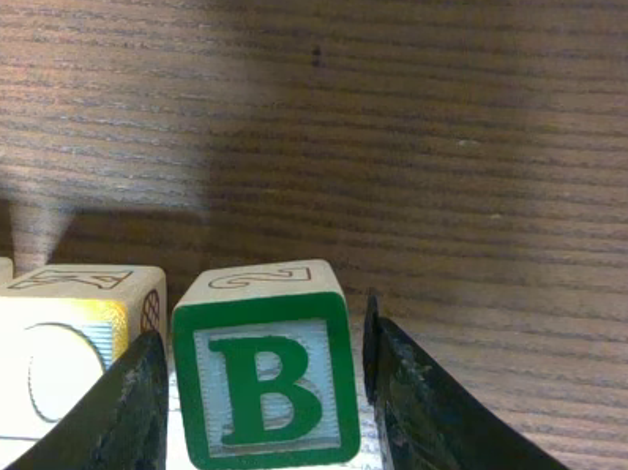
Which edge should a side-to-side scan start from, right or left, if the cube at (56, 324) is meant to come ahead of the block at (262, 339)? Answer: left
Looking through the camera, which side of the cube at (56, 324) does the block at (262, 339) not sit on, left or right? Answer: left
